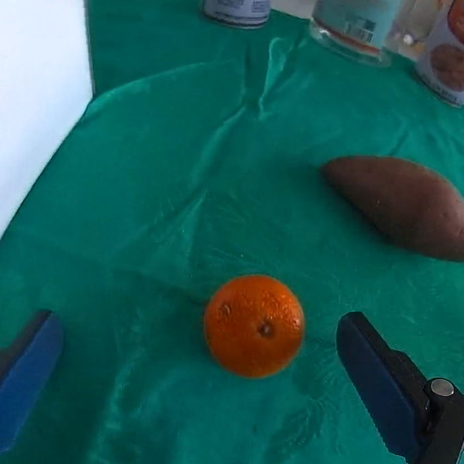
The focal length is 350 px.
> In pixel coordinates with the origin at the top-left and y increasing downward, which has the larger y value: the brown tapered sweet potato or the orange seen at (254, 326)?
The orange.
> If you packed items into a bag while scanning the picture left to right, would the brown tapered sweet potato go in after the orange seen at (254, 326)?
Yes.
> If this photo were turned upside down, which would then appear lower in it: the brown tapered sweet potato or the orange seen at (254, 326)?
The brown tapered sweet potato.
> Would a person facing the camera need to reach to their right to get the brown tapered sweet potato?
No.
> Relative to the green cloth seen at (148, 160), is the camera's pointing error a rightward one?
Yes.
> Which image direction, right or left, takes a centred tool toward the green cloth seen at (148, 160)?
Left.
